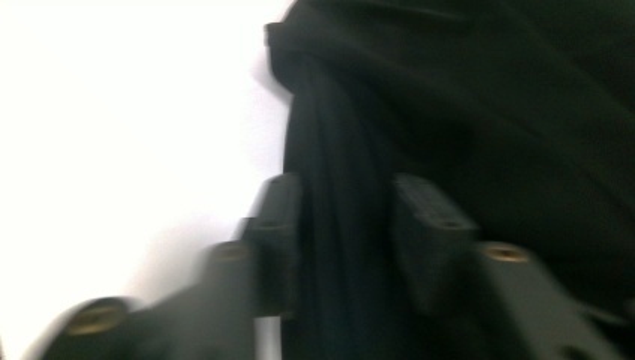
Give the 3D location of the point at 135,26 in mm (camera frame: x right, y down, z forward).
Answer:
(-102, -86, 181)

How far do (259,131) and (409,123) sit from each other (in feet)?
0.22

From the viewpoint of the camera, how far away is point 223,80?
0.16 m

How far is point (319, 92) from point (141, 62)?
0.10 metres

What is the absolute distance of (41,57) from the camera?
169mm

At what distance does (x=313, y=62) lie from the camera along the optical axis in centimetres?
15.7

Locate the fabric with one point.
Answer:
[340, 246]

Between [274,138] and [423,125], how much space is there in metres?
0.07

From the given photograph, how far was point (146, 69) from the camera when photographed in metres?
0.17

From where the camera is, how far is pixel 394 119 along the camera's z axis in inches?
5.76

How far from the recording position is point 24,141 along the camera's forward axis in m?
0.14

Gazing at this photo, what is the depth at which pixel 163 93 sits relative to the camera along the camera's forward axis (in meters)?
0.16

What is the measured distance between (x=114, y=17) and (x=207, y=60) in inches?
2.69

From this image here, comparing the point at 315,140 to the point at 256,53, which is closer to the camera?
the point at 315,140

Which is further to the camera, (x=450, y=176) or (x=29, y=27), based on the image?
(x=29, y=27)

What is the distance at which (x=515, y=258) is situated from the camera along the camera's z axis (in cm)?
6.8

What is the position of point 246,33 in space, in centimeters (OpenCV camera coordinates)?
(-3.9, -8.0, 17.7)

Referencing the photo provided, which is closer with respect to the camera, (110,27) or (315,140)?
(315,140)
